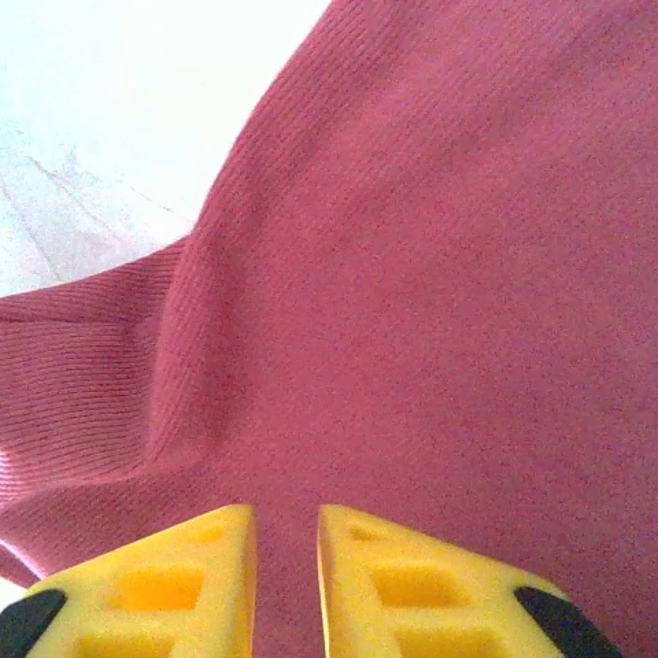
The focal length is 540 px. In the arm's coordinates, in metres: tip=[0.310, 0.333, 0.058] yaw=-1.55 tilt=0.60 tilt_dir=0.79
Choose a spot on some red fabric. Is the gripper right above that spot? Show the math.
Red fabric: at (435, 314)
Going straight down, the gripper lands at: (361, 465)
Error right in the picture ≈ 0.018 m
Error up in the picture ≈ 0.037 m
Picture right, in the arm's axes = (cos(yaw), sin(yaw)) = (cos(-1.55), sin(-1.55)) = (0.021, -1.000)
Picture up, in the arm's axes = (-sin(yaw), cos(yaw)) = (1.000, 0.021)
Move = error right × picture right + error up × picture up = 0.018 × (0.021, -1.000) + 0.037 × (1.000, 0.021) = (0.037, -0.017) m
Target = tip + move = (0.310, 0.333) + (0.037, -0.017) = (0.347, 0.316) m
Length of the move = √(0.037² + (-0.017)²) = 0.041 m
Lined up (within 0.02 m)? 0.041 ≥ 0.02, so no
